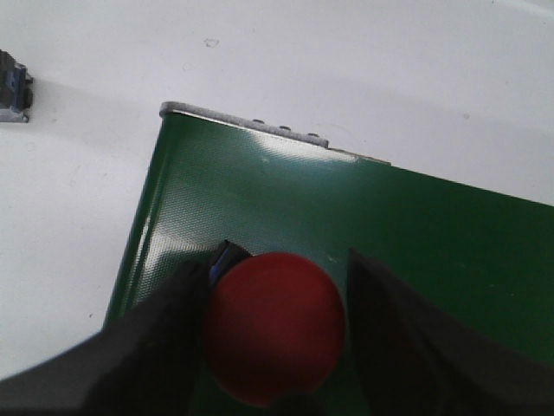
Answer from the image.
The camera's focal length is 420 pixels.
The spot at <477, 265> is 70 millimeters above the tabletop.
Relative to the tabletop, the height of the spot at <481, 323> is 70 millimeters.
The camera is 260 millimeters above the tabletop.
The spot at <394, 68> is 0 millimeters above the tabletop.
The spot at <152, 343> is 172 millimeters above the tabletop.
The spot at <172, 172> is 68 millimeters above the tabletop.
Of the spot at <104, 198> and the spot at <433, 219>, the spot at <433, 219> is higher.
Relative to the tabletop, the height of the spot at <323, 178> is 69 millimeters.
